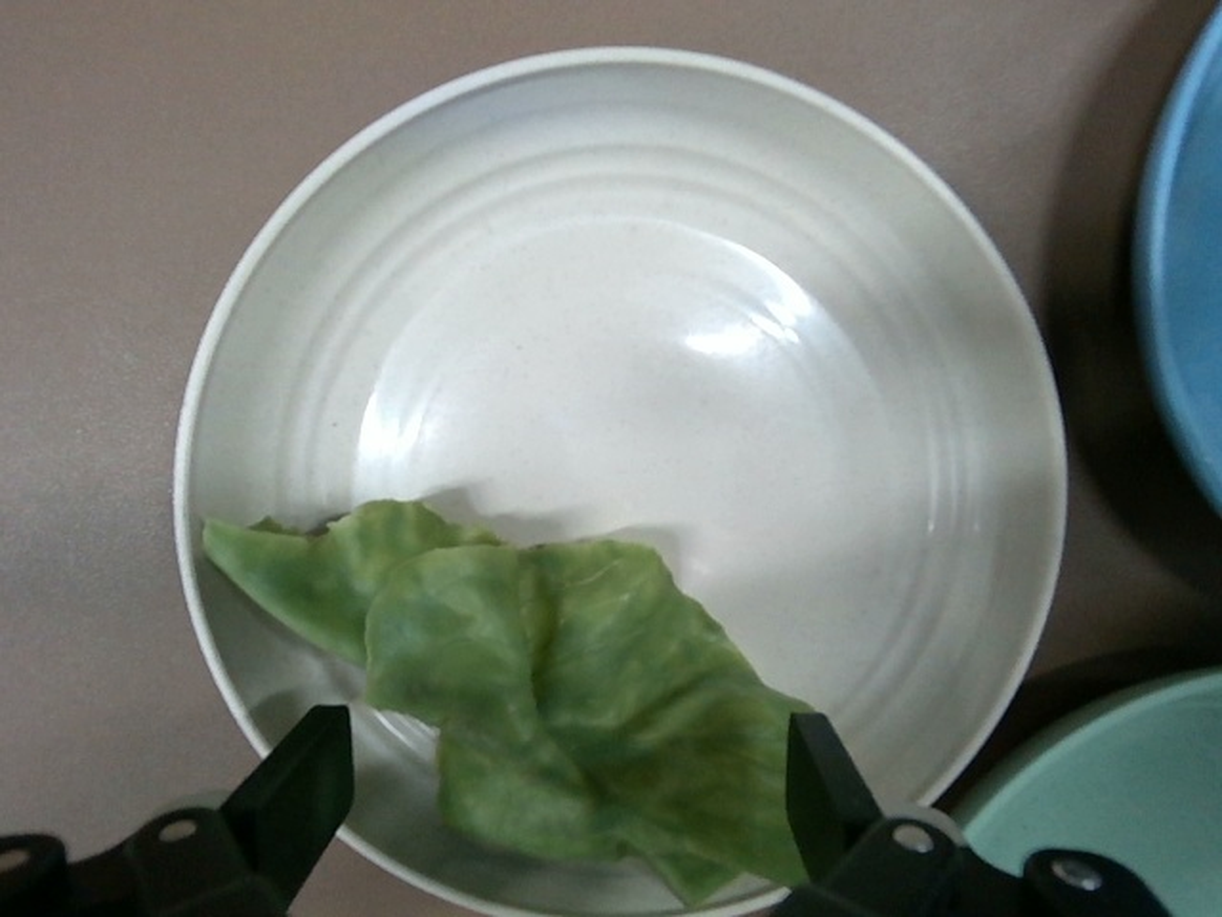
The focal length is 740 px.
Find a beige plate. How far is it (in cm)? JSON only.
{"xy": [251, 344], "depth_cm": 15.9}
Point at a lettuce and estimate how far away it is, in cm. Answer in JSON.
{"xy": [575, 709], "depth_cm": 16.0}
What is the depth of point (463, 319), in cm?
17.6
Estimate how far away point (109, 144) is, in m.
0.173
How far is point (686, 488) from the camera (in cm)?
18.3
